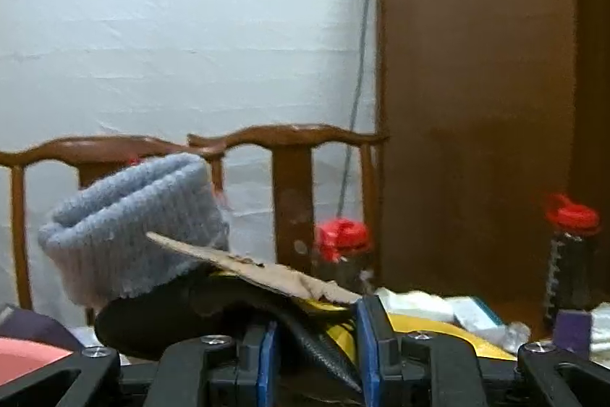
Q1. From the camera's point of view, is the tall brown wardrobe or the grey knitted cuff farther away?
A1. The tall brown wardrobe lies farther out.

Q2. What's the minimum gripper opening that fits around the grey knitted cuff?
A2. I'd put it at 4.0 cm.

